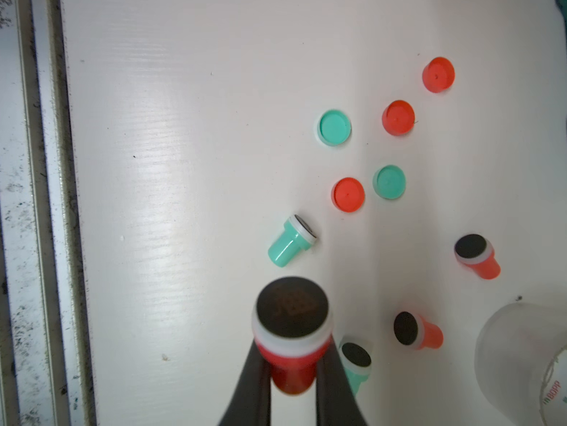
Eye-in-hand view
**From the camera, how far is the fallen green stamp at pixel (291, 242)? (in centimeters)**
Its depth is about 17.6 cm.

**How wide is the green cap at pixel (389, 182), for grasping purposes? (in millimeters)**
roughly 29 mm

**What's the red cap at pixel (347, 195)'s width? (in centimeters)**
Somewhere near 2.7 cm.

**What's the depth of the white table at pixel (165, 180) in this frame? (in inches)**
Maybe 7.2 in.

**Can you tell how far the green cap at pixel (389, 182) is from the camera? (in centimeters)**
Depth: 20.6 cm.

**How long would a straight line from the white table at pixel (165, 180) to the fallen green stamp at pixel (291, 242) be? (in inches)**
I get 4.1 in.

